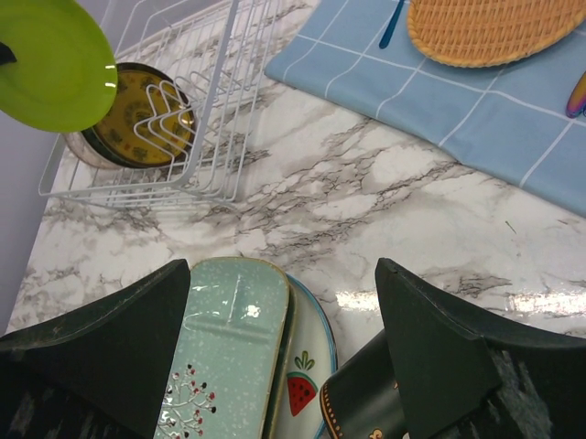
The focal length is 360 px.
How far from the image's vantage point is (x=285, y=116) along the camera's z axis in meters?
0.482

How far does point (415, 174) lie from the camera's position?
1.201 feet

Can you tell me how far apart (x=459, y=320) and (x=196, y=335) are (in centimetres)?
33.7

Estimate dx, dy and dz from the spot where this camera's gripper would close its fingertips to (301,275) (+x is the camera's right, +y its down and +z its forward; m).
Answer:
(0.013, 0.040, 0.243)

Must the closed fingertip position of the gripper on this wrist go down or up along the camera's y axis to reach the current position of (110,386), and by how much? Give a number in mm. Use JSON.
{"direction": "down", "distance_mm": 20}

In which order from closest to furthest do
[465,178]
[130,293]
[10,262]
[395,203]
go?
[130,293] < [465,178] < [395,203] < [10,262]

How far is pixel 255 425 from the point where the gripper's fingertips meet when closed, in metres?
0.221

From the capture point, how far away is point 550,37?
32.0 centimetres

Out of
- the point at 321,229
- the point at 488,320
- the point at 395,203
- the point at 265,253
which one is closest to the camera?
the point at 488,320

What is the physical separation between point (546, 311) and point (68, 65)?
53.0 cm

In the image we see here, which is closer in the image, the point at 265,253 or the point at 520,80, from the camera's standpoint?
the point at 520,80

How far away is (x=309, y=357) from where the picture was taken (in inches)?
13.36

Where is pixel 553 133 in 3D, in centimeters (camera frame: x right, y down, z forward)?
(22.6, -7.7, 31.2)

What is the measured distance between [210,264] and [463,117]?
0.299 metres

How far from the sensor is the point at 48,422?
67 mm

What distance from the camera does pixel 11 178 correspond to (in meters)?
0.711

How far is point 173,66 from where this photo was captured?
2.182ft

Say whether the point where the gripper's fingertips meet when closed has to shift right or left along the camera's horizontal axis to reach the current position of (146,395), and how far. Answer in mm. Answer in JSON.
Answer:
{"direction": "left", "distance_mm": 38}

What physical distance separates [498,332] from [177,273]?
0.342 feet

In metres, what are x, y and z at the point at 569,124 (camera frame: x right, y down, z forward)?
(0.238, -0.084, 0.309)

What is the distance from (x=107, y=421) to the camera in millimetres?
84

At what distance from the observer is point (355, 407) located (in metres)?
0.228

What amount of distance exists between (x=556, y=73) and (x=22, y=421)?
0.427 meters

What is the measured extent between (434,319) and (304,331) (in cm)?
27.7

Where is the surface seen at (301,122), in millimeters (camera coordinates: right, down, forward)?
(8, -128, 465)

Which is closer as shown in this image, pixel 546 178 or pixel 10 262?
pixel 546 178

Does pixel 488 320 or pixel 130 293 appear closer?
pixel 488 320
